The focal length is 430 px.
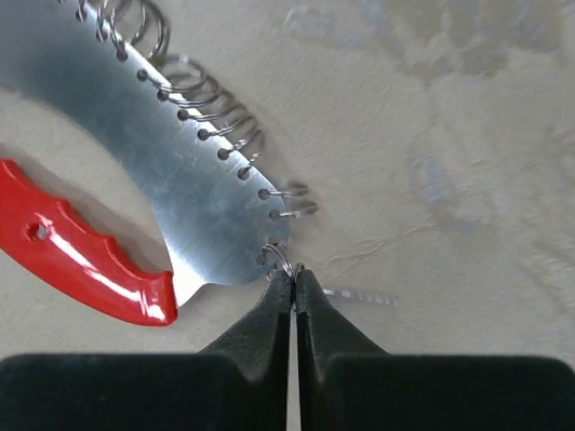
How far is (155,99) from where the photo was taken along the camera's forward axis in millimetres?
164

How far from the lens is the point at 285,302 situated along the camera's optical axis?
110mm

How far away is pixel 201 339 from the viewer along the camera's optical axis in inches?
7.05

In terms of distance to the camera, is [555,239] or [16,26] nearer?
[16,26]

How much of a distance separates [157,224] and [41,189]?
4.6 cm

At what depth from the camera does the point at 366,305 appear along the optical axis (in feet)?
0.600

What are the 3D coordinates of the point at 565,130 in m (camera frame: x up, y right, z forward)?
(0.037, 0.120, 0.181)

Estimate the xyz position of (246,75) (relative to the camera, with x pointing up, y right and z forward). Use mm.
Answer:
(55, -16, 168)

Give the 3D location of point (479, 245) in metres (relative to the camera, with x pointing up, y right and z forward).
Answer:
(-0.013, 0.084, 0.184)

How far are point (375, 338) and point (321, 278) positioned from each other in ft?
0.123

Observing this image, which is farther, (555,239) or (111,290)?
(555,239)

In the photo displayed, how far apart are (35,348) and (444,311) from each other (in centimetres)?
17.6

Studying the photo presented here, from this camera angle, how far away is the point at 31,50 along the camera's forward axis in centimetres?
15.9

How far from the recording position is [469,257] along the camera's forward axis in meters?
0.184

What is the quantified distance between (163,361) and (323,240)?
147 mm

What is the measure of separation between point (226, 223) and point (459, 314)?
4.38 inches

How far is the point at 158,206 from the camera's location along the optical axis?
169 mm

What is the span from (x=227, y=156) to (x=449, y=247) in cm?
10.2

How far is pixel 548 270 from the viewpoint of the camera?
18.8cm

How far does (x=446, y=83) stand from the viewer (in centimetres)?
17.5
